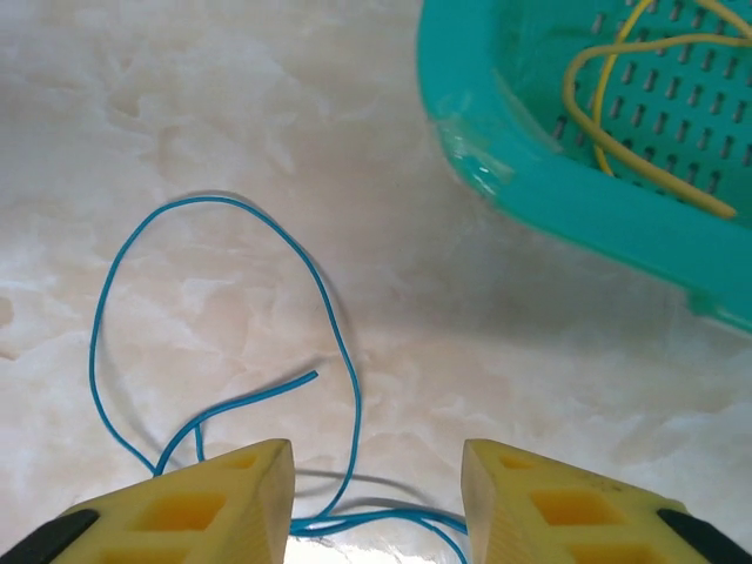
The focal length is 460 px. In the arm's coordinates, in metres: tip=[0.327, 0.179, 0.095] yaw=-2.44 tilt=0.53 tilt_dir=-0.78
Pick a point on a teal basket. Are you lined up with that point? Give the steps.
Teal basket: pixel (495, 58)
Going straight down, the gripper lands at: (389, 395)
Offset right in the image ≈ 0.021 m
Offset up in the image ≈ 0.073 m
Image right, in the arm's axes = (cos(yaw), sin(yaw)) = (cos(-2.44), sin(-2.44)) = (-0.764, -0.645)
Image up, in the arm's axes = (-sin(yaw), cos(yaw)) = (0.645, -0.764)
Move = offset right × image right + offset up × image up = 0.021 × (-0.764, -0.645) + 0.073 × (0.645, -0.764) = (0.031, -0.069) m
Goal = tip + move = (0.327, 0.179) + (0.031, -0.069) = (0.358, 0.110) m
Distance to move = √(0.031² + (-0.069)²) = 0.076 m
Lined up (within 0.02 m)? 0.076 ≥ 0.02, so no
